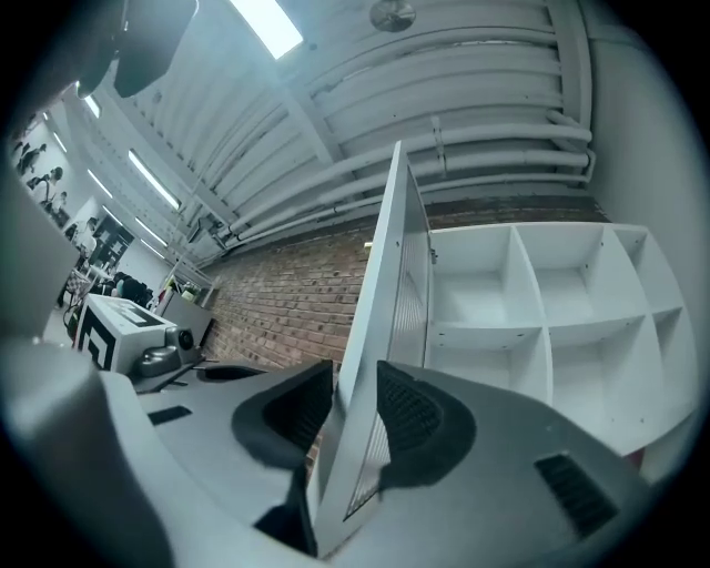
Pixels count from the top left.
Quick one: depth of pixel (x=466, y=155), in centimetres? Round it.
68 cm
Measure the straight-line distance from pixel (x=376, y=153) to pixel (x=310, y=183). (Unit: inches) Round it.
20 in
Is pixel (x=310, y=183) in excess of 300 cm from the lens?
No
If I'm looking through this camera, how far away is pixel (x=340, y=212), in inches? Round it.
50 in
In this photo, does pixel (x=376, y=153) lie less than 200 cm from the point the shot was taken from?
Yes
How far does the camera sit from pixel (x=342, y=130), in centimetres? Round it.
101 cm
